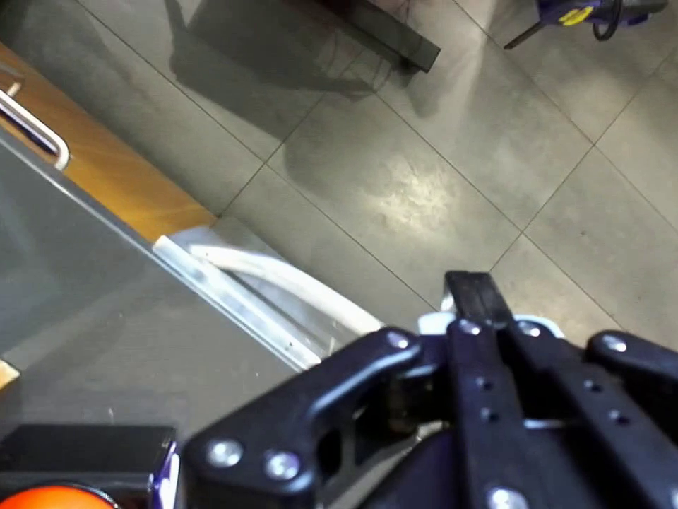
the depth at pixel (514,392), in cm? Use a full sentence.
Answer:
The range from the camera to pixel (514,392) is 9.4 cm.
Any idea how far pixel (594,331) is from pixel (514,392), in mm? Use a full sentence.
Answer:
The real-world distance between pixel (594,331) and pixel (514,392) is approximately 1440 mm.
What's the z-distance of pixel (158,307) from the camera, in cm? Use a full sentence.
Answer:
The camera is separated from pixel (158,307) by 39.6 cm.
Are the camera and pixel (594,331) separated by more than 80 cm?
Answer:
Yes
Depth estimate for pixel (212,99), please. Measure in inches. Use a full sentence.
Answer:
The distance between the lens and pixel (212,99) is 46.7 in.
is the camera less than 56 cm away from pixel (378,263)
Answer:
No
